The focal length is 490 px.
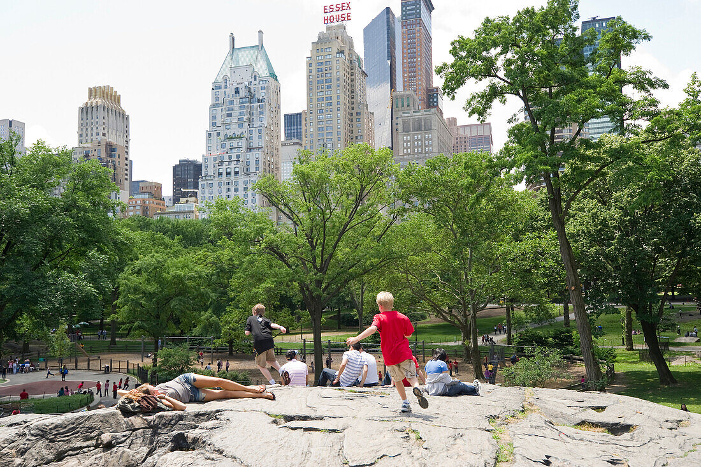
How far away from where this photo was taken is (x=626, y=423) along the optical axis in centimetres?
759

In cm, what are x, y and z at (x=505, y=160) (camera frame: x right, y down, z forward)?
(588, -277, 1867)

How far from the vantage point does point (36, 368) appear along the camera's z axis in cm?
4022

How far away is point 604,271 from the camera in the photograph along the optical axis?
21.5 metres

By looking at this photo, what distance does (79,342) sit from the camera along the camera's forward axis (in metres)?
54.2

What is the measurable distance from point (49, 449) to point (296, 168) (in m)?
21.2

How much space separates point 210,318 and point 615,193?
32459mm

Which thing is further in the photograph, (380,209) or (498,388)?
(380,209)

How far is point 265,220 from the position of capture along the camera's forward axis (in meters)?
27.5

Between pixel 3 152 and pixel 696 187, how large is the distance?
3151 cm

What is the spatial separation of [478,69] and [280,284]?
1501 centimetres

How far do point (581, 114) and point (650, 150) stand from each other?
613 centimetres

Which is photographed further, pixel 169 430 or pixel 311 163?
pixel 311 163

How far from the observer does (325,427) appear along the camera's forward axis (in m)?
6.33

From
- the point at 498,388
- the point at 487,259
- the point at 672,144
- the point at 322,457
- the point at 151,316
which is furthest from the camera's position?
the point at 151,316

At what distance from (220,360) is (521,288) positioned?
26088 mm

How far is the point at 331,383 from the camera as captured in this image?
10625 mm

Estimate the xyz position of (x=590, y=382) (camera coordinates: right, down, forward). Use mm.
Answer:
(8459, 5246, 17312)

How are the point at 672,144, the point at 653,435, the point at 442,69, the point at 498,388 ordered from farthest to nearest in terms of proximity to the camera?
the point at 442,69 → the point at 672,144 → the point at 498,388 → the point at 653,435

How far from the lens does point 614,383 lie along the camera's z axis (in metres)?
22.7

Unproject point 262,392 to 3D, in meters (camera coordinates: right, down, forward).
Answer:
(-1.43, 2.56, 7.95)

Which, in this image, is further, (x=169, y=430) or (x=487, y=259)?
(x=487, y=259)

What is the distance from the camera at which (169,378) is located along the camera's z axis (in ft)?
96.1
